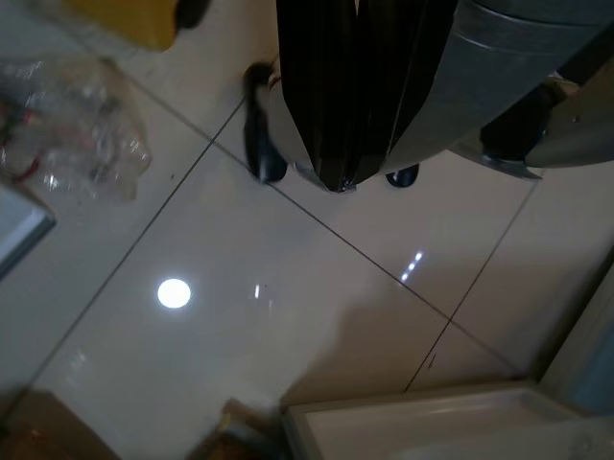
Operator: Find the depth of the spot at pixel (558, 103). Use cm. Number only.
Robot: 33.3
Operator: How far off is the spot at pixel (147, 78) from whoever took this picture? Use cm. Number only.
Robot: 55.9
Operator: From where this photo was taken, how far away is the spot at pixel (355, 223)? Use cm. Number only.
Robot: 69.8
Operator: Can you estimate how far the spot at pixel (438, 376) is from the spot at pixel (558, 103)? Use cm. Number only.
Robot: 60.8
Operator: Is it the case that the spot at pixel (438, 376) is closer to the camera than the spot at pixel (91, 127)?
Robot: Nope.
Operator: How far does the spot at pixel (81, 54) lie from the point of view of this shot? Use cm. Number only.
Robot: 51.8
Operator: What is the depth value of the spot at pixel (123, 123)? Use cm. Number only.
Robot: 53.9
